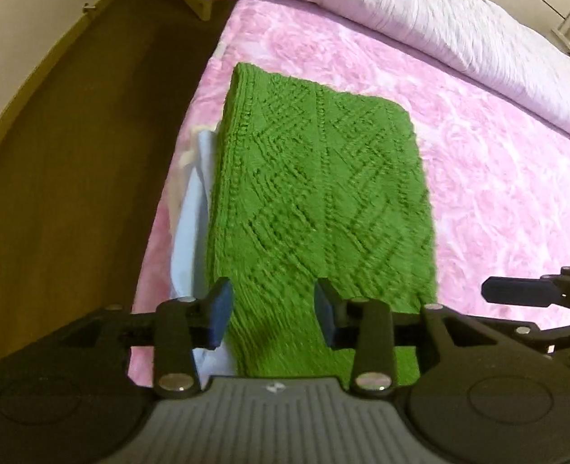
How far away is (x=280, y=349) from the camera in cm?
19.0

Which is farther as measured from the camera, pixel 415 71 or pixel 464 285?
pixel 415 71

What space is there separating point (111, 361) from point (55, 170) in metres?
1.095

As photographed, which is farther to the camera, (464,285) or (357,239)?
(464,285)

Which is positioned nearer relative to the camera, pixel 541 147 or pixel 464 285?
pixel 464 285

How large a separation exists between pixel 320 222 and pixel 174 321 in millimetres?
151

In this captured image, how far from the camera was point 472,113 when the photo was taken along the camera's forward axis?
2.158 ft

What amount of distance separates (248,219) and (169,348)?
0.482 feet

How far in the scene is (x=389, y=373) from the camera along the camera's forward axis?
0.065 meters

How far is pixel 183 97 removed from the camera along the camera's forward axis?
3.681ft

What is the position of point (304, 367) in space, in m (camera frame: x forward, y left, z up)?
(0.188, -0.012, -0.080)

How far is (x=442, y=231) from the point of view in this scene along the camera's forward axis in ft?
1.524

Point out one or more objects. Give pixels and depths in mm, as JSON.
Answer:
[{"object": "pale blue garment", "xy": [191, 204], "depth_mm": 248}, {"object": "pink bedspread", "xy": [508, 168], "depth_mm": 611}]

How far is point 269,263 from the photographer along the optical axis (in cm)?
20.8

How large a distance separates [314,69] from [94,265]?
29.60 inches

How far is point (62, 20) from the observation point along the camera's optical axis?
94.5 cm

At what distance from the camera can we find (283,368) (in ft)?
0.612

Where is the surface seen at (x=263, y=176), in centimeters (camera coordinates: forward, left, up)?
(23.3, 1.5, 3.9)
